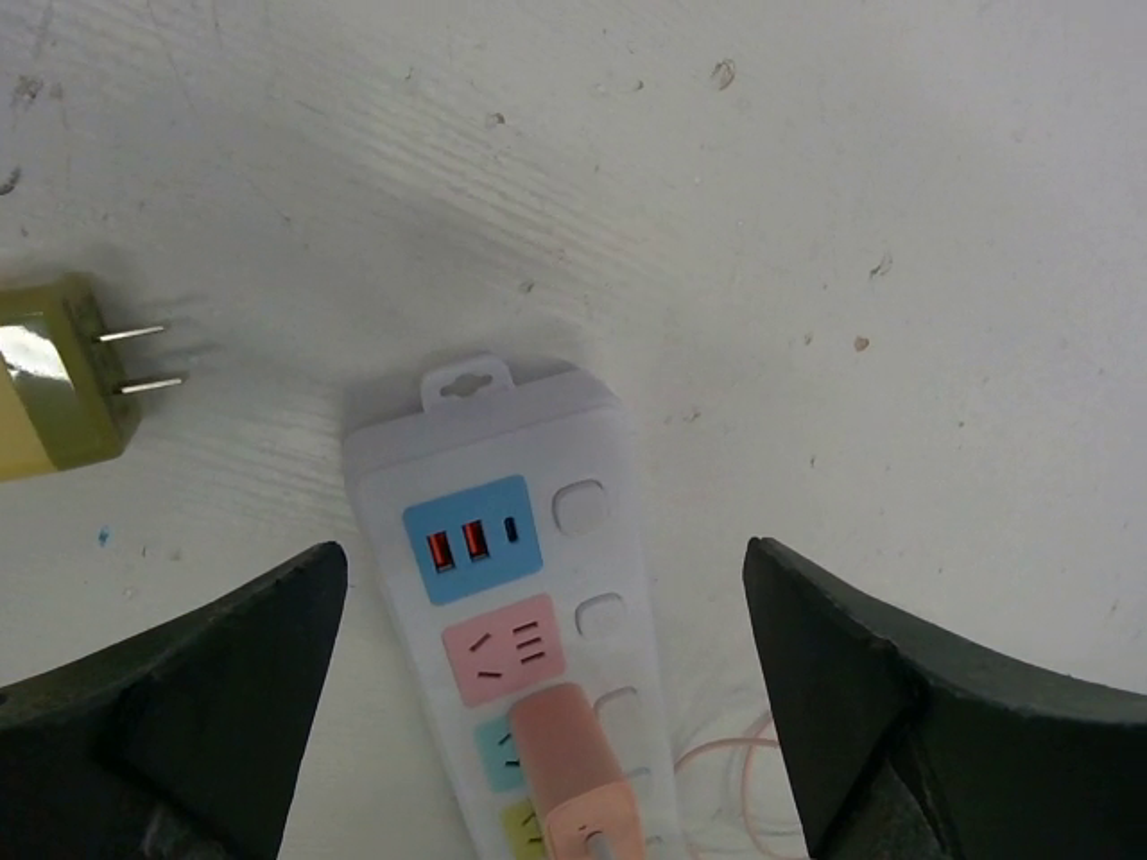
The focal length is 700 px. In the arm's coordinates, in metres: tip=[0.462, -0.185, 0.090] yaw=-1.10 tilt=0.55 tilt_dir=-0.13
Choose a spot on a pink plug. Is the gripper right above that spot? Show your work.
Pink plug: at (583, 798)
Where the gripper would land: (497, 466)
Offset right in the image ≈ 0.011 m
Offset up in the image ≈ -0.083 m
Image right, in the arm's axes = (cos(yaw), sin(yaw)) = (cos(-1.10), sin(-1.10)) = (0.454, -0.891)
Image up, in the arm's axes = (-sin(yaw), cos(yaw)) = (0.891, 0.454)
Move = offset right · image right + offset up · image up = 0.011 · (0.454, -0.891) + (-0.083) · (0.891, 0.454) = (-0.069, -0.047) m
New position = tip + move = (0.462, -0.185) + (-0.069, -0.047) = (0.393, -0.232) m
Length of the move = √((-0.069)² + (-0.047)²) = 0.083 m
Lined up (within 0.02 m)? 0.083 ≥ 0.02, so no
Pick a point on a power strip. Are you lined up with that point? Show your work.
Power strip: at (495, 497)
Where the gripper would land: (497, 466)
Offset right in the image ≈ -0.001 m
Offset up in the image ≈ -0.008 m
Image right, in the arm's axes = (cos(yaw), sin(yaw)) = (cos(-1.10), sin(-1.10)) = (0.454, -0.891)
Image up, in the arm's axes = (-sin(yaw), cos(yaw)) = (0.891, 0.454)
Move = offset right · image right + offset up · image up = -0.001 · (0.454, -0.891) + (-0.008) · (0.891, 0.454) = (-0.008, -0.003) m
New position = tip + move = (0.462, -0.185) + (-0.008, -0.003) = (0.454, -0.188) m
Length of the move = √((-0.008)² + (-0.003)²) = 0.009 m
Lined up (within 0.02 m)? 0.009 < 0.02, so yes
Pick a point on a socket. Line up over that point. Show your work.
Socket: at (504, 653)
Where the gripper would land: (497, 466)
Offset right in the image ≈ 0.000 m
Offset up in the image ≈ -0.063 m
Image right, in the arm's axes = (cos(yaw), sin(yaw)) = (cos(-1.10), sin(-1.10)) = (0.454, -0.891)
Image up, in the arm's axes = (-sin(yaw), cos(yaw)) = (0.891, 0.454)
Move = offset right · image right + offset up · image up = 0.000 · (0.454, -0.891) + (-0.063) · (0.891, 0.454) = (-0.056, -0.029) m
New position = tip + move = (0.462, -0.185) + (-0.056, -0.029) = (0.406, -0.214) m
Length of the move = √((-0.056)² + (-0.029)²) = 0.063 m
Lined up to begin with (within 0.02 m)? 0.063 ≥ 0.02, so no
